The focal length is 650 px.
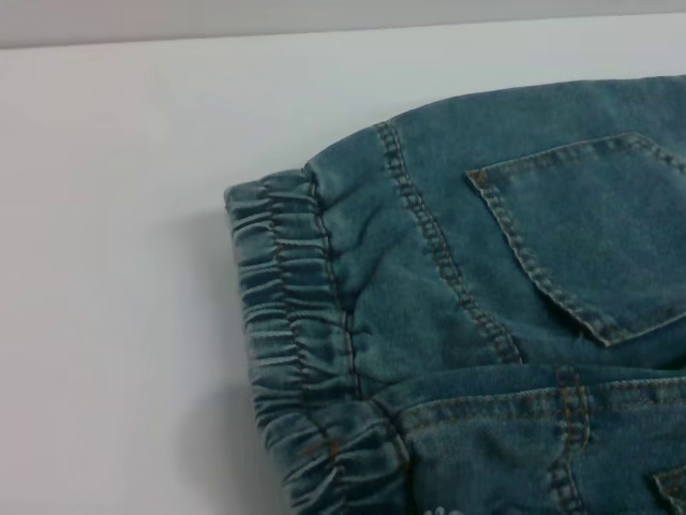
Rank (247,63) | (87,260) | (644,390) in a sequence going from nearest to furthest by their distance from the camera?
(644,390), (87,260), (247,63)

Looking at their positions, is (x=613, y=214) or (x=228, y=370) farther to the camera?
(x=613, y=214)

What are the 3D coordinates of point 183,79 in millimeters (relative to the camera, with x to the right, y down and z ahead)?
(-87, -105, 377)

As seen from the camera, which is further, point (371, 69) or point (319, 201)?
point (371, 69)

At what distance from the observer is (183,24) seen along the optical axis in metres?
0.39

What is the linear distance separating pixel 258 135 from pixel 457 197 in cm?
11.2

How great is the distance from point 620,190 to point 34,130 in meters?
0.31

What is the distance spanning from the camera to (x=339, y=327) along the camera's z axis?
27.6 centimetres

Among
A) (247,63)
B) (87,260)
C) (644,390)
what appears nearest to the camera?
(644,390)

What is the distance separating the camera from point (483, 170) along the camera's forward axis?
0.34 meters

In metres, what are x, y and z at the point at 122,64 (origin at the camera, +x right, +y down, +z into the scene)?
(-0.123, -0.114, 0.381)

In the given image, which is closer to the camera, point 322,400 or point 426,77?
point 322,400

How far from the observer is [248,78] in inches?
15.00

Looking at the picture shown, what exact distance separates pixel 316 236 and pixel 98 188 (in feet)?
0.38

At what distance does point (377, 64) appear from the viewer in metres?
0.40

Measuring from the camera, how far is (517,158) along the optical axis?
1.134 ft

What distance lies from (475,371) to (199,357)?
4.48 inches

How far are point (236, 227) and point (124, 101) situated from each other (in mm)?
123

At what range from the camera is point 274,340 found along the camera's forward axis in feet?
0.88

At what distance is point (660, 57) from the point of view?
1.367 feet

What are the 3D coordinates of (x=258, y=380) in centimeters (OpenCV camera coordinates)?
(-3.1, 4.7, 26.0)

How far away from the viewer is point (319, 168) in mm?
318

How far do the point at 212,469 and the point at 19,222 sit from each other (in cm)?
15.4
